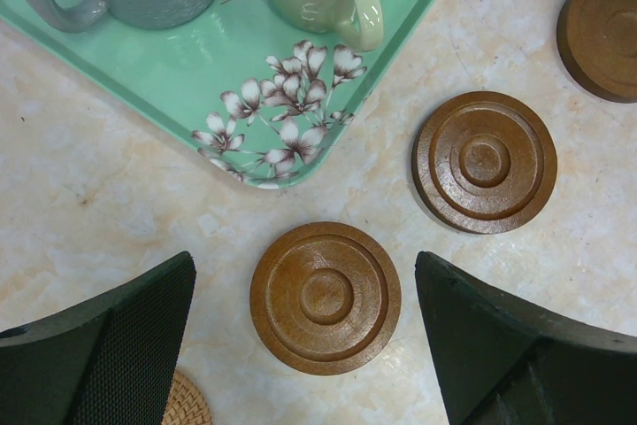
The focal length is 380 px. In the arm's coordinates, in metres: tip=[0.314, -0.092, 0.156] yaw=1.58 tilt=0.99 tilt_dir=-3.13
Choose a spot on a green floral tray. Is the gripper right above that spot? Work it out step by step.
Green floral tray: pixel (255, 88)
Spot straight below the gripper: (305, 261)
Error right in the picture ~ -0.039 m
Error up in the picture ~ 0.131 m
Picture right, in the arm's axes = (cos(yaw), sin(yaw)) = (cos(1.58), sin(1.58)) = (-0.009, 1.000)
Picture up, in the arm's axes = (-sin(yaw), cos(yaw)) = (-1.000, -0.009)
Move = error right * picture right + error up * picture up = -0.039 * (-0.009, 1.000) + 0.131 * (-1.000, -0.009) = (-0.131, -0.040) m
New position = tip + move = (0.314, -0.092) + (-0.131, -0.040) = (0.183, -0.132) m
Distance to move = sqrt((-0.131)**2 + (-0.040)**2) = 0.137 m
Lined up (within 0.02 m)? 0.137 >= 0.02, so no
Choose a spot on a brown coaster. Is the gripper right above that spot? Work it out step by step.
Brown coaster: pixel (325, 282)
Spot straight below the gripper: (305, 261)
Error right in the picture ~ 0.014 m
Error up in the picture ~ -0.015 m
Picture right, in the arm's axes = (cos(yaw), sin(yaw)) = (cos(1.58), sin(1.58)) = (-0.009, 1.000)
Picture up, in the arm's axes = (-sin(yaw), cos(yaw)) = (-1.000, -0.009)
Move = error right * picture right + error up * picture up = 0.014 * (-0.009, 1.000) + (-0.015) * (-1.000, -0.009) = (0.015, 0.014) m
New position = tip + move = (0.314, -0.092) + (0.015, 0.014) = (0.329, -0.078) m
Distance to move = sqrt(0.015**2 + 0.014**2) = 0.021 m
Lined up (within 0.02 m)? 0.021 >= 0.02, so no
